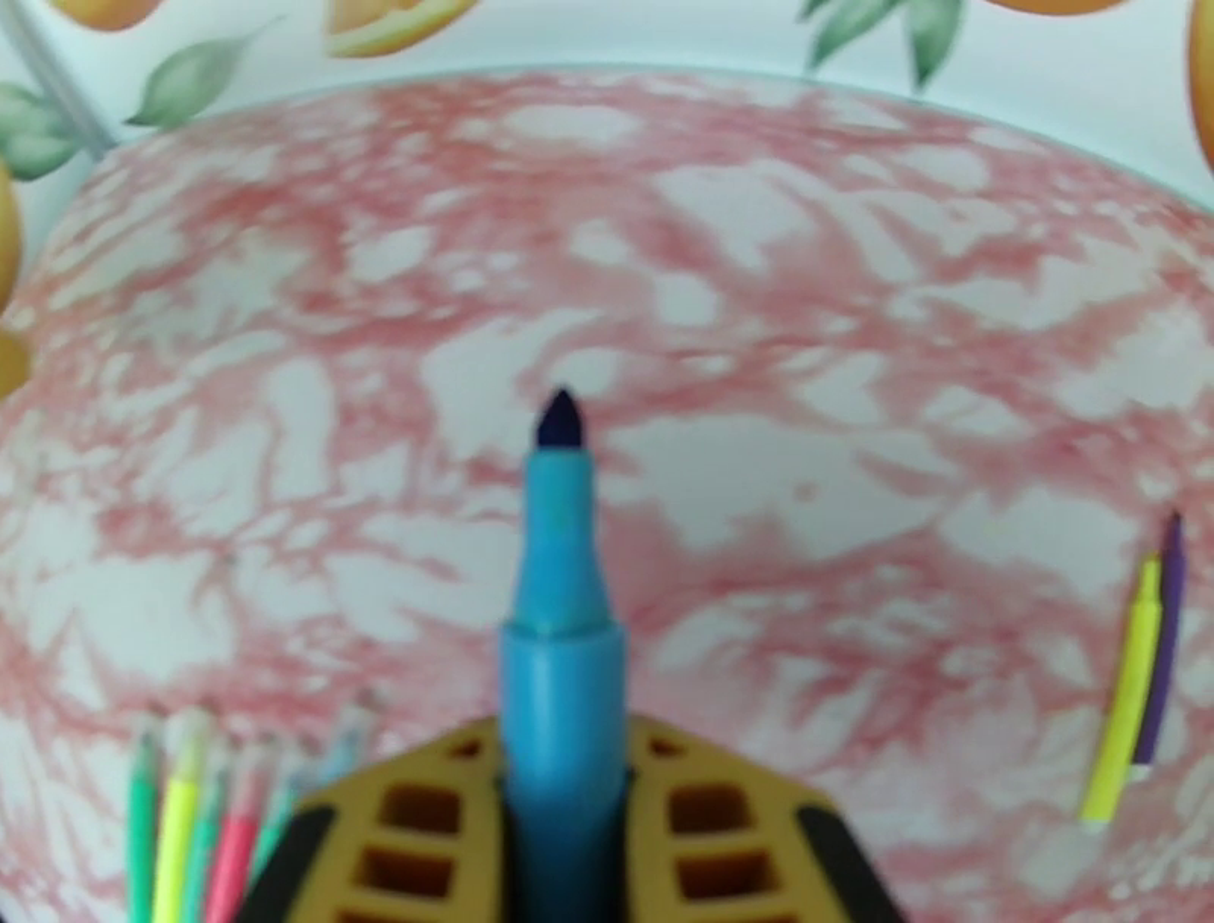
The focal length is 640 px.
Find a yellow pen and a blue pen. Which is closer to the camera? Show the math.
Yellow pen: pixel (179, 809), depth ≈ 19.4 cm
Blue pen: pixel (562, 639), depth ≈ 6.0 cm
Comparison: 6.0 < 19.4
Closer to the camera: blue pen
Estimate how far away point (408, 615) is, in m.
0.233
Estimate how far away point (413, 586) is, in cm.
23.8
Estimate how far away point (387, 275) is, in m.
0.310
